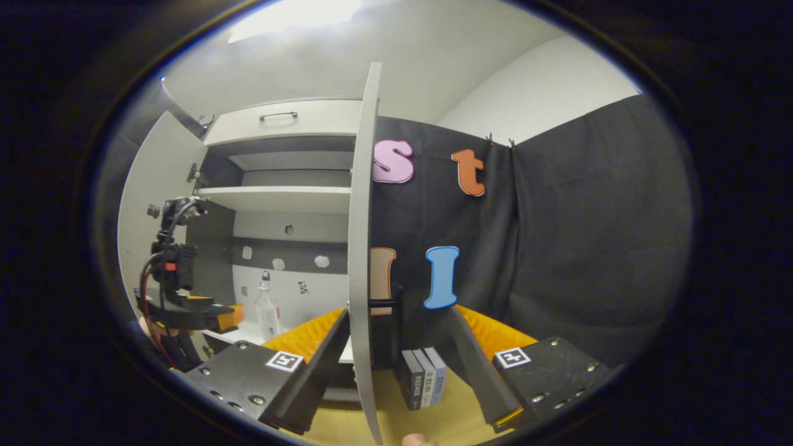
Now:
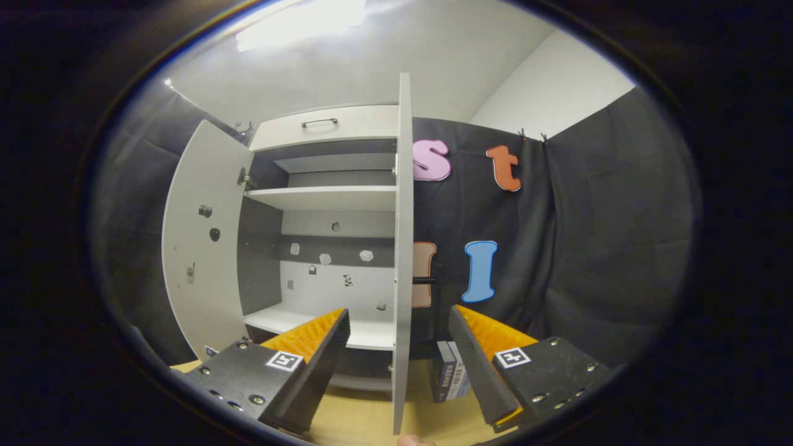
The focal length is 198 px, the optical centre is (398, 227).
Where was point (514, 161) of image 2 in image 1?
[479, 165]
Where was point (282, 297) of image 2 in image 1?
[236, 304]
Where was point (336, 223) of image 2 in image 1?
[290, 226]
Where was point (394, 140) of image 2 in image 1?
[353, 137]
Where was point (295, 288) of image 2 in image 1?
[249, 295]
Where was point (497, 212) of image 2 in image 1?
[459, 217]
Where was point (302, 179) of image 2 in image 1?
[256, 177]
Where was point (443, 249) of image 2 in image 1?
[403, 255]
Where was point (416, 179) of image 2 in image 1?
[376, 181]
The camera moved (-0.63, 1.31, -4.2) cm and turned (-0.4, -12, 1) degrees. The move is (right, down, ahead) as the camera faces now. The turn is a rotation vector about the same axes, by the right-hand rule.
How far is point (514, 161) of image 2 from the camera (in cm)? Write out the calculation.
Same point in image 1: (479, 165)
Lens distortion: too large to triangulate
Depth ≈ 80.9 cm
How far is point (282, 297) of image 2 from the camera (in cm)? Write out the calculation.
Same point in image 1: (236, 304)
Lens distortion: too large to triangulate
Depth ≈ 69.0 cm
